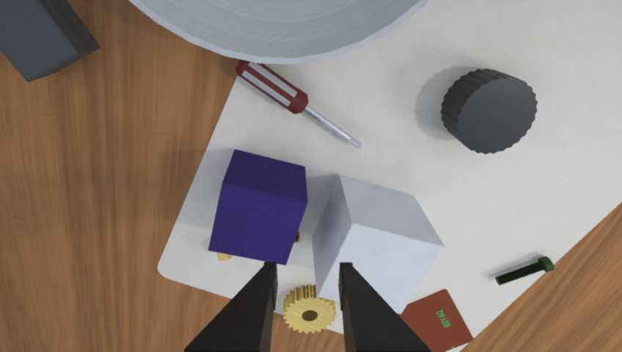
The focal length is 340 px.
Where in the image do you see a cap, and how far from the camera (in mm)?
[488, 110], 203 mm

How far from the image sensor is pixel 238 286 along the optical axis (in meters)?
0.294

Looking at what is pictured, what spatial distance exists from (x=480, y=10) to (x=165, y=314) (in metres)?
0.338

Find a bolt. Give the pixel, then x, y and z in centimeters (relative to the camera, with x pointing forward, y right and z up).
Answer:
[527, 270], at (29.2, 18.6, -8.2)

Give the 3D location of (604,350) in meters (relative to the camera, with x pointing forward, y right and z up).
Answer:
(0.367, 0.316, -0.189)

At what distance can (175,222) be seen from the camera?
26.0 cm

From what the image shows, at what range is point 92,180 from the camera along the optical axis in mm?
241

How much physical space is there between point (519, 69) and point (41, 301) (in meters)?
0.413

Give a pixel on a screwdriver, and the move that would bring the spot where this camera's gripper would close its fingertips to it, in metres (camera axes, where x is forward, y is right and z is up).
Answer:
(285, 94), offset (0.046, -0.014, 0.094)

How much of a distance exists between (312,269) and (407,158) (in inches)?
4.87

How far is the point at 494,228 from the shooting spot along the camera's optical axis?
27.9cm

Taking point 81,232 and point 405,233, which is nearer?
point 405,233

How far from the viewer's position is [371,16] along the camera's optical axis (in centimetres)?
16.8

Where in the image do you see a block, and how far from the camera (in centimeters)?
(374, 240), 20.1 centimeters

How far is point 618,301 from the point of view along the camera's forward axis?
33.0 cm

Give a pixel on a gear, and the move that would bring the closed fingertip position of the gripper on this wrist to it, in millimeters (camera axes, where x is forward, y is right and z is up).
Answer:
(306, 302), offset (130, -3, -62)

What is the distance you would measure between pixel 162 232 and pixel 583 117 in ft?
1.044

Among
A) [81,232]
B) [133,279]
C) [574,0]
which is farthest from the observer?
[133,279]

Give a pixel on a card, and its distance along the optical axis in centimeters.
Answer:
[437, 322], 32.9 centimeters

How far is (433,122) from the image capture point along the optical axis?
233 millimetres

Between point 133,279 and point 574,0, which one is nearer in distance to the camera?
point 574,0

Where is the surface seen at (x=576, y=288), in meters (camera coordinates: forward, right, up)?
(0.319, 0.249, -0.106)

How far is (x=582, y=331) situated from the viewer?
349 mm
